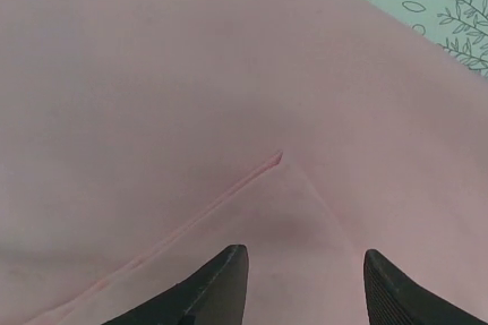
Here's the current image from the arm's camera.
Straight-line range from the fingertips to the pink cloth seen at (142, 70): 131 mm.
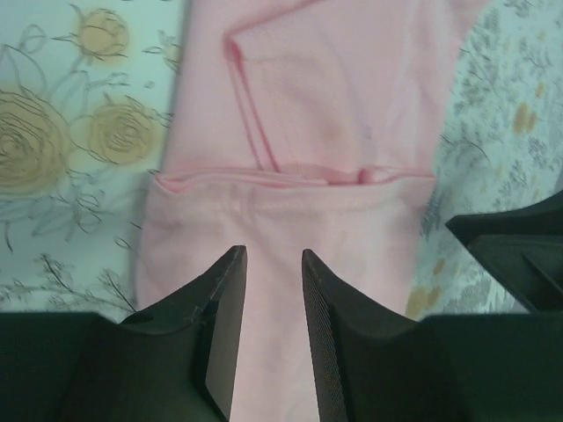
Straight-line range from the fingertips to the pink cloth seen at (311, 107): 99 mm.
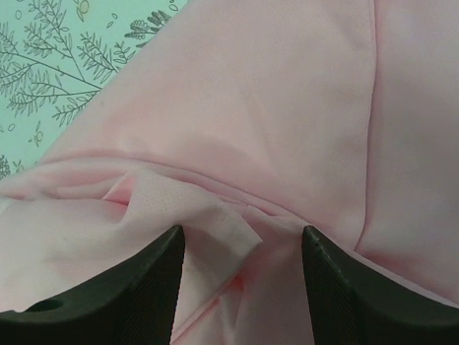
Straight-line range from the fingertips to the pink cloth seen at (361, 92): 72 mm.
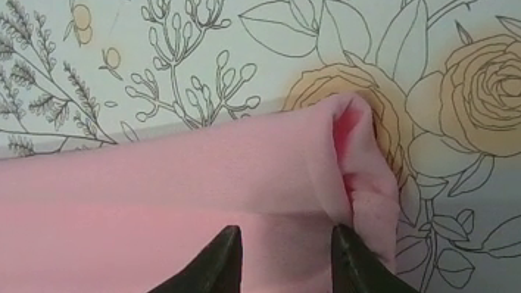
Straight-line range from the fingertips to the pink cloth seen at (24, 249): 147 mm.
